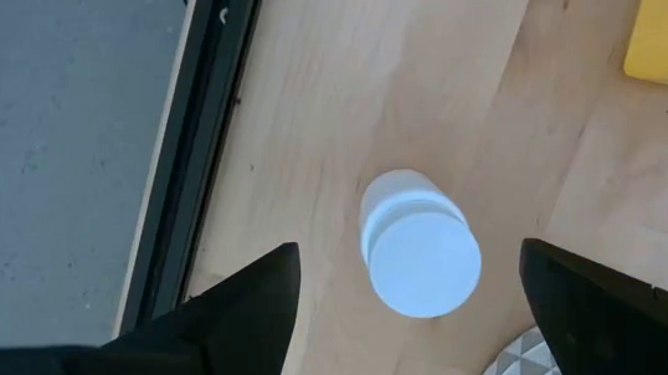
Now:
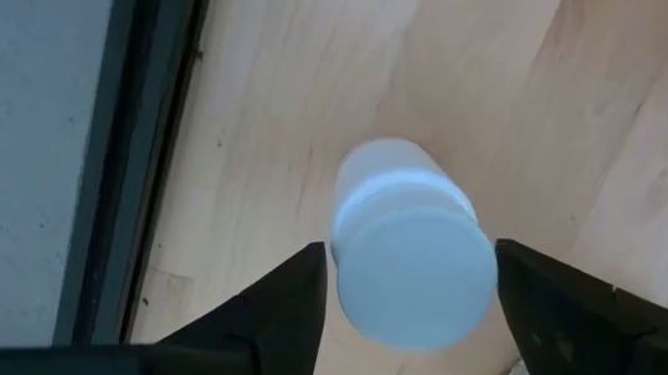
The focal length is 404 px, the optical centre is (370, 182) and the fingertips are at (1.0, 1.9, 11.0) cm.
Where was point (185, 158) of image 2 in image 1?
[225, 181]
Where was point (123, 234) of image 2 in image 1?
[179, 237]
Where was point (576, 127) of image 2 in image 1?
[534, 145]
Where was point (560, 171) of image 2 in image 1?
[525, 182]
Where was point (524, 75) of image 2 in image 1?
[488, 107]
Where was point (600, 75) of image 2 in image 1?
[548, 105]
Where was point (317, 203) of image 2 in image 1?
[328, 211]
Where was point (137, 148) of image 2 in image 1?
[190, 174]
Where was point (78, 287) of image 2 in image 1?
[142, 283]
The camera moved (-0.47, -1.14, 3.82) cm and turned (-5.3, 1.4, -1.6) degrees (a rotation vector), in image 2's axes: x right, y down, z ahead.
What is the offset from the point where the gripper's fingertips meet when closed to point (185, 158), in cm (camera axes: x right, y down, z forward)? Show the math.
Match in image 1: (225, 181)
Lens distortion: small
Corrected for the turn = (225, 181) rotated by (5.3, -1.4, 1.6) degrees = (214, 139)
Parallax in x = 214 - 185 = 29 px
Pixels from centre = 214 - 370 = -156 px
Depth = (focal length * move right - pixels from centre * move ahead) / parallax = (404 * (-0.47) - (-156) * 3.82) / 29 = (-189.88 - (-595.92)) / 29 = 406.04 / 29 = 14.0 cm
Right of the camera = (x - centre x) * depth / focal length = (185 - 370) * 14.0 / 404 = -6.4 cm
Down from the camera = (y - centre y) * depth / focal length = (158 - 182) * 14.0 / 404 = -0.8 cm
Offset = (right, down, depth) - fingertips = (-6.4, -0.8, 14.0) - (1.0, 1.9, 11.0) = (-7.4, -2.7, 3.0) cm
Between the fingers? no
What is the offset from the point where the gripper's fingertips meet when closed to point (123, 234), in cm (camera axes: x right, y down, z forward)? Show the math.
Match in image 1: (179, 237)
Lens distortion: small
Corrected for the turn = (179, 237) rotated by (5.3, -1.4, 1.6) degrees = (167, 194)
Parallax in x = 167 - 123 = 44 px
Pixels from centre = 167 - 370 = -203 px
Depth = (focal length * move right - pixels from centre * move ahead) / parallax = (404 * (-0.47) - (-203) * 3.82) / 44 = (-189.88 - (-775.46)) / 44 = 585.58 / 44 = 13.3 cm
Right of the camera = (x - centre x) * depth / focal length = (123 - 370) * 13.3 / 404 = -8.1 cm
Down from the camera = (y - centre y) * depth / focal length = (234 - 182) * 13.3 / 404 = 1.7 cm
Offset = (right, down, depth) - fingertips = (-8.1, 1.7, 13.3) - (1.0, 1.9, 11.0) = (-9.1, -0.2, 2.3) cm
Between the fingers? no
